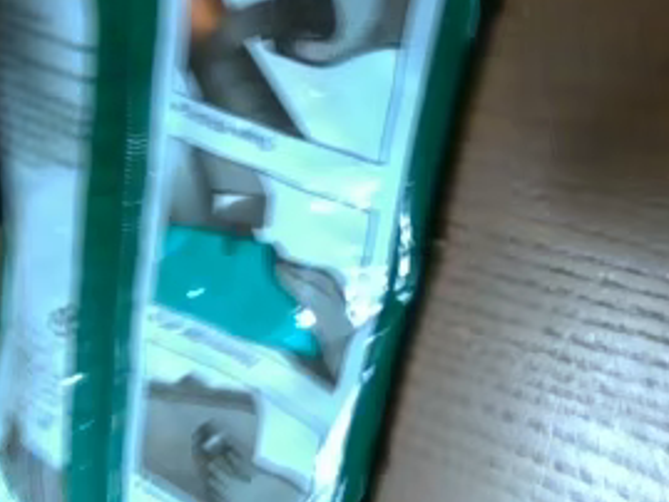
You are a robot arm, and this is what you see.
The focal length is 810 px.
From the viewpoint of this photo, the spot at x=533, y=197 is 13.8 centimeters away.
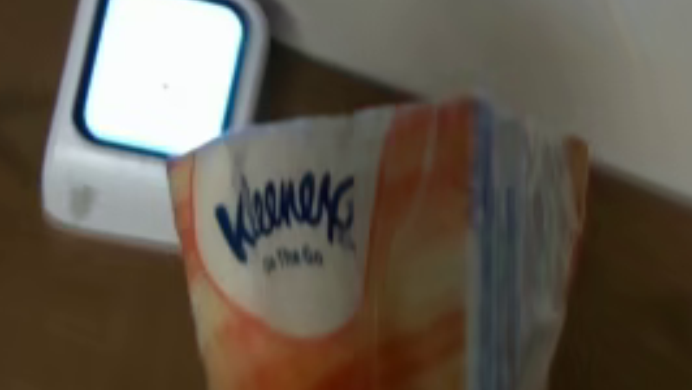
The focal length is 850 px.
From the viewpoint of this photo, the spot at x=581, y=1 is 42.6 centimeters away.
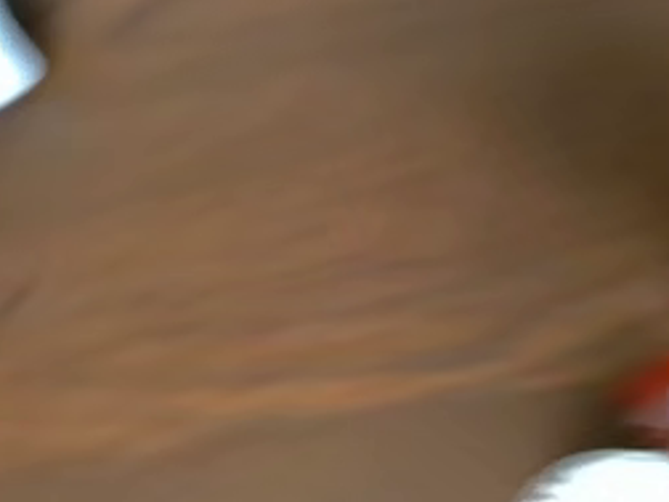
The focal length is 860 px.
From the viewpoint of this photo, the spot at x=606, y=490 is 29.2 centimeters away.
